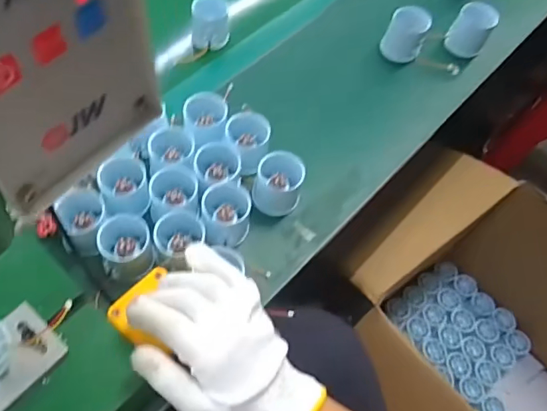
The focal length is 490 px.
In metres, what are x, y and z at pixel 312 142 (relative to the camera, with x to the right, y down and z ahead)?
(0.066, -0.108, 0.860)

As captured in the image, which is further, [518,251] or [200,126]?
[518,251]

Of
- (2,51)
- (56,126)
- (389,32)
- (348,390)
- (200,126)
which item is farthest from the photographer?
(389,32)

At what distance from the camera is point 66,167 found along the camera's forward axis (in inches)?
8.03

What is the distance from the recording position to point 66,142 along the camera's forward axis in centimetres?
19.7

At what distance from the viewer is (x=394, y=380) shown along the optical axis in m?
0.740

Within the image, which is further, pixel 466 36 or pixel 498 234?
pixel 498 234

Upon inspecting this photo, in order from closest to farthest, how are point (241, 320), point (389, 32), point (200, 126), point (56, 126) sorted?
point (56, 126), point (241, 320), point (200, 126), point (389, 32)

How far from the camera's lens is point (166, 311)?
1.253ft

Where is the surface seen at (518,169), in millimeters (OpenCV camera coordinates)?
(910, -132, 1935)

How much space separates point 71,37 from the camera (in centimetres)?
16.7

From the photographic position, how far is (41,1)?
14.9cm

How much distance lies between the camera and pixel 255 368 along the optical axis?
0.381 meters

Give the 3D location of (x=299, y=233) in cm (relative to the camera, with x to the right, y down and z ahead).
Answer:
(2.8, 3.1, 55.7)

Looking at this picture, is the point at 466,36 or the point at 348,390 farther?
the point at 466,36

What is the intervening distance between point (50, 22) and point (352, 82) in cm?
69.7

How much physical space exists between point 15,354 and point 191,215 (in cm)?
20.6

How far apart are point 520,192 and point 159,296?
2.851 feet

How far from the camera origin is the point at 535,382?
4.073 feet

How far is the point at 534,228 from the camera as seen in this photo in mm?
1058

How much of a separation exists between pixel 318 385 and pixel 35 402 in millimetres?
235

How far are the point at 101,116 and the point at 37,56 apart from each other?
48 mm

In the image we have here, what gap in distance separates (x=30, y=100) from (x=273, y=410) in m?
0.313
